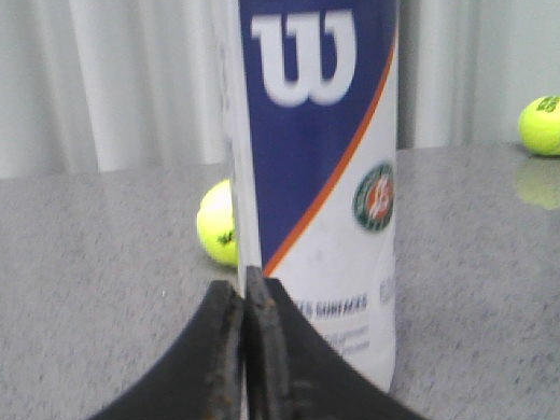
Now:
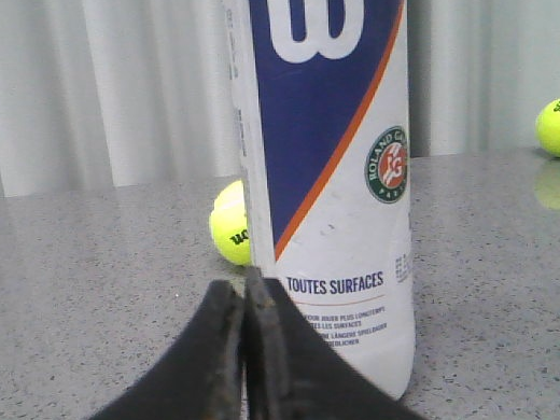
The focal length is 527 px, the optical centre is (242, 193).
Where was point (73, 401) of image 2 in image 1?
[63, 405]
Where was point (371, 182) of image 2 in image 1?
[357, 217]
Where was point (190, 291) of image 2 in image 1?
[176, 289]
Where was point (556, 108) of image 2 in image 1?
[539, 107]
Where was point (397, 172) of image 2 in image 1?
[383, 207]
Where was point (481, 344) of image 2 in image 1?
[459, 351]
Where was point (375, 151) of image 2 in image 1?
[362, 188]
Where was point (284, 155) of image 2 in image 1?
[275, 187]
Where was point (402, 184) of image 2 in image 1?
[387, 217]
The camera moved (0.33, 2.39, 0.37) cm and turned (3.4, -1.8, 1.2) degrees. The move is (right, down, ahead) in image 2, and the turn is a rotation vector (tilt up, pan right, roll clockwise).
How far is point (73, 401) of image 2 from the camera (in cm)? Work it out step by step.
In image 1: (63, 405)
Lens distortion: small
Without the rotation = (63, 405) rotated by (-3.4, 1.8, -1.2) degrees = (82, 444)
Shift in y = 444 - 401 = 43 px
Pixels from centre = 444 - 193 = 251 px
Depth = (focal length * move down - pixels from centre * move ahead) / shift = (527 * 2.39 - 251 * 0.37) / 43 = (1259.53 - 92.87) / 43 = 1166.66 / 43 = 27.1 cm
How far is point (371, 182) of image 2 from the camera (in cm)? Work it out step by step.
In image 1: (357, 217)
Lens distortion: small
Without the rotation = (357, 217) rotated by (-3.4, 1.8, -1.2) degrees = (376, 246)
Shift in y = 246 - 182 = 64 px
Pixels from centre = 246 - 193 = 53 px
Depth = (focal length * move down - pixels from centre * move ahead) / shift = (527 * 2.39 - 53 * 0.37) / 64 = (1259.53 - 19.61) / 64 = 1239.92 / 64 = 19.4 cm
